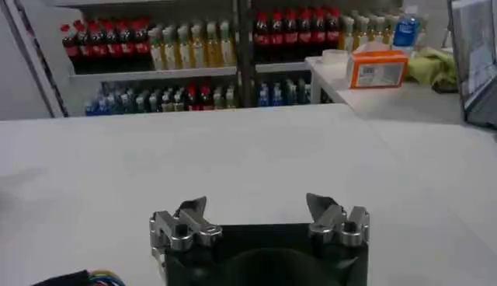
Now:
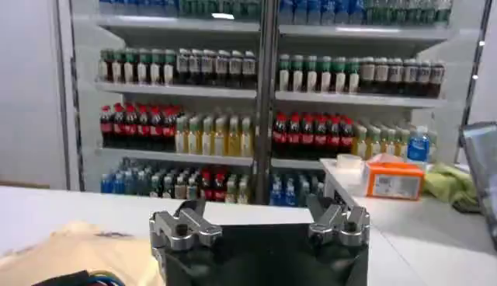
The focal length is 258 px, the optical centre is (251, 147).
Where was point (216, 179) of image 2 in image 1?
[202, 94]
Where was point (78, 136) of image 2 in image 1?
[45, 65]
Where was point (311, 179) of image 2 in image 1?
[297, 82]
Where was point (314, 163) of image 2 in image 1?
[299, 64]
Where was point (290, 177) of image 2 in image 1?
[277, 82]
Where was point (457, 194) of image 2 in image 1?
[438, 76]
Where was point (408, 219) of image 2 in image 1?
[390, 104]
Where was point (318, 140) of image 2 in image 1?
[303, 37]
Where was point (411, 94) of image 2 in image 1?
out of view
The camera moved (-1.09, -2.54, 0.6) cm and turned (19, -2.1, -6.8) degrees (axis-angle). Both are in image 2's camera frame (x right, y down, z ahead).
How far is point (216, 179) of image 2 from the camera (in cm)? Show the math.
In image 1: (202, 94)
Lens distortion: small
Without the rotation = (202, 94) rotated by (-19, 2.1, 6.8) degrees = (214, 176)
Disparity in y = 176 - 179 = -3 px, too small to triangulate
Estimated depth ≈ 142.8 cm
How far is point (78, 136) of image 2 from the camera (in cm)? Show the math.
In image 1: (45, 65)
Lens distortion: small
Without the rotation = (45, 65) rotated by (-19, 2.1, 6.8) degrees = (77, 133)
Disparity in y = 133 - 136 = -3 px, too small to triangulate
Estimated depth ≈ 133.2 cm
